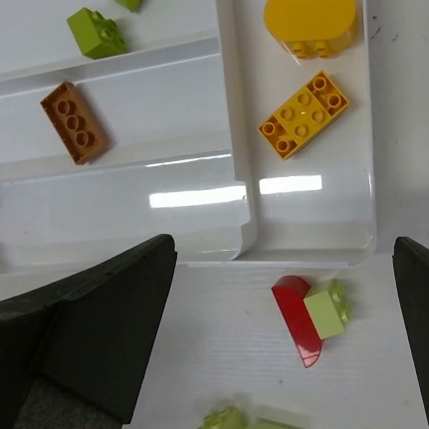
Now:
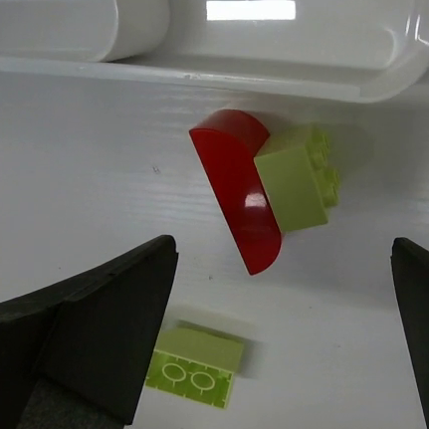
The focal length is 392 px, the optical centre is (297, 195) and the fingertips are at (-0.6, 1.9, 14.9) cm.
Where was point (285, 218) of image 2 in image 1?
[322, 331]
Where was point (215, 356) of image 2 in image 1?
out of view
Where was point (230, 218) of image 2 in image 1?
[293, 334]
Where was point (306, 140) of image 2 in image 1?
[328, 288]
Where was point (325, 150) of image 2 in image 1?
[339, 293]
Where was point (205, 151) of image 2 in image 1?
[279, 297]
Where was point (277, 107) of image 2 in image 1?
[312, 273]
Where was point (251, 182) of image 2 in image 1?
[303, 313]
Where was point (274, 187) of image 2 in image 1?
[314, 314]
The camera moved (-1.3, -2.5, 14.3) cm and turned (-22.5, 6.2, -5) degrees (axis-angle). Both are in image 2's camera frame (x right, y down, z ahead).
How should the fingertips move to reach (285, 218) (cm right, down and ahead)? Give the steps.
In image 1: (322, 331)
Lens distortion: small
With the camera's turn undone = (322, 331) rotated by (22.5, -6.2, 5) degrees = (274, 172)
Parallax in y = 172 - 218 = -46 px
Pixels from centre = 172 - 195 = -23 px
Depth = (focal length * move down - pixels from centre * move ahead) / parallax = (392 * (-2.5) - (-23) * 14.3) / (-46) = (-980 - (-328.9)) / (-46) = -651.1 / (-46) = 14.2 cm
Right of the camera = (x - centre x) * depth / focal length = (285 - 297) * 14.2 / 392 = -0.4 cm
Down from the camera = (y - centre y) * depth / focal length = (218 - 195) * 14.2 / 392 = 0.8 cm
Offset = (right, down, depth) - fingertips = (-0.4, 0.8, 14.2) - (-0.6, 1.9, 14.9) = (0.2, -1.1, -0.7) cm
Between the fingers? maybe
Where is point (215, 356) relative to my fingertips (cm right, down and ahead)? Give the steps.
In image 1: out of view, so can't triangulate
Depth by eye: about 20.3 cm
Right of the camera = (x - centre x) * depth / focal length = (215 - 297) * 20.3 / 392 = -4.2 cm
Down from the camera = (y - centre y) * depth / focal length = (356 - 195) * 20.3 / 392 = 8.3 cm
Offset = (right, down, depth) - fingertips = (-4.2, 8.3, 20.3) - (-0.6, 1.9, 14.9) = (-3.6, 6.4, 5.4) cm
Between the fingers? no
